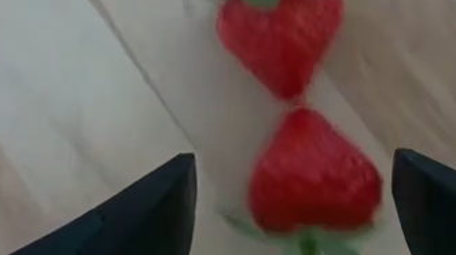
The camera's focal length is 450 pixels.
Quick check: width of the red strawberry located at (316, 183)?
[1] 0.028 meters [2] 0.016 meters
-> 1
